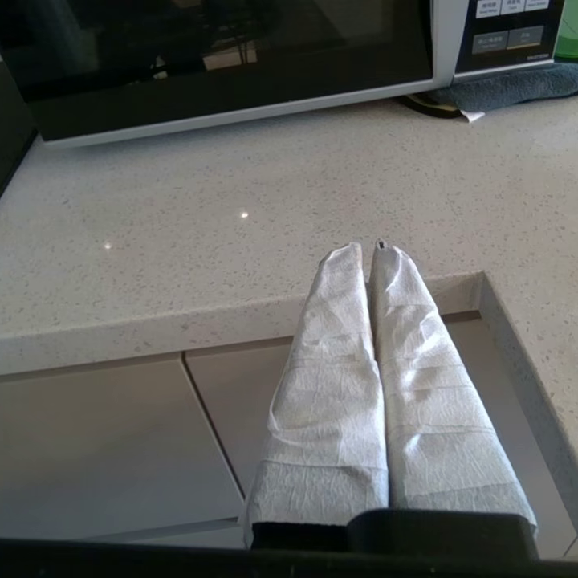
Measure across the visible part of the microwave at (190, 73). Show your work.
Actual size: about 41.9 cm
Endpoints: (10, 73), (492, 73)
Apparent size = 492 - 10 = 482 px
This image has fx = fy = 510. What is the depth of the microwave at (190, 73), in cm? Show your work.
Depth = focal length * actual size / apparent size = 510 * 41.9 / 482 = 44.3 cm
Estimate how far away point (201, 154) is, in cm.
48.0
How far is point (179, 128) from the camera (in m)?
0.468
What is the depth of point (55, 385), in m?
0.376
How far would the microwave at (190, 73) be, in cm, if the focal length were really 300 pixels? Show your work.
Depth = focal length * actual size / apparent size = 300 * 41.9 / 482 = 26.1 cm
